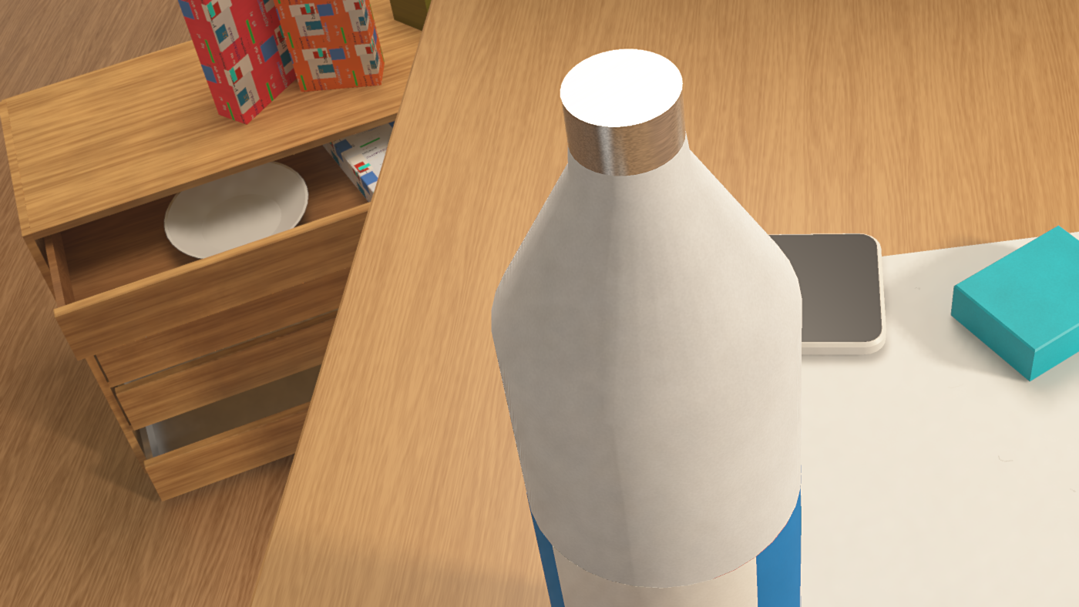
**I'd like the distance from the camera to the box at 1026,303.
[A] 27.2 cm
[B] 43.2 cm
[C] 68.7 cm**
[C] 68.7 cm

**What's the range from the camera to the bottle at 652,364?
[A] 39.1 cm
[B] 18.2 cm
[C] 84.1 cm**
[A] 39.1 cm

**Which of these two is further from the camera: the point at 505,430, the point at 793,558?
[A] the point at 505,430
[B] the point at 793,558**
[A] the point at 505,430

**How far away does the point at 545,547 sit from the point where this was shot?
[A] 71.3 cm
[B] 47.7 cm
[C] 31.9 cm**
[B] 47.7 cm

